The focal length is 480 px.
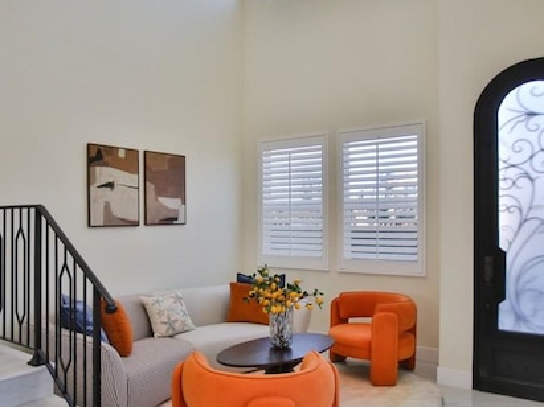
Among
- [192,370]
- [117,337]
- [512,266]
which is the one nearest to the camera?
[192,370]

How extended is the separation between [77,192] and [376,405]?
324cm

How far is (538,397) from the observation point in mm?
4272

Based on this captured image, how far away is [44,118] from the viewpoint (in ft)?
13.6

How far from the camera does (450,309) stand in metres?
4.63

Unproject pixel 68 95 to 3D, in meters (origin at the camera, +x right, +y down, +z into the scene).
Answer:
(-1.90, -1.00, 4.36)

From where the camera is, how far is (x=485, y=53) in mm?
4549

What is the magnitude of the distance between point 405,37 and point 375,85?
58 centimetres

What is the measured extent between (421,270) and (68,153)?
3.82m

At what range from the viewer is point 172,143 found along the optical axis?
18.0ft

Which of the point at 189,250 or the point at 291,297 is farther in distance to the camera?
the point at 189,250

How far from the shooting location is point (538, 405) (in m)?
4.20

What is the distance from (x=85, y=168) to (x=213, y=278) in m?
2.29

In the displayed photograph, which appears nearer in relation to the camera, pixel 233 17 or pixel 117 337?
pixel 117 337

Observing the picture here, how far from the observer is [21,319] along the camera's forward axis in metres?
3.31

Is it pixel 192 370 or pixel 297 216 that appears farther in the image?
pixel 297 216

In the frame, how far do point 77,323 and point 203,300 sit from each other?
184 centimetres

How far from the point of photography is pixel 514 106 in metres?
4.46

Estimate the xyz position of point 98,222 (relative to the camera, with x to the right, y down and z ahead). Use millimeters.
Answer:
(-1699, 188, 4598)

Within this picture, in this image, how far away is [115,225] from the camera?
4.78 meters

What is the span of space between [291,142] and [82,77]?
273cm

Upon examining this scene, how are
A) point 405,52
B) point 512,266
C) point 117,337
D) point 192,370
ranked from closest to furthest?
point 192,370
point 117,337
point 512,266
point 405,52

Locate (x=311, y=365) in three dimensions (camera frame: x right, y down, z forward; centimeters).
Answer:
(21, 87, 262)
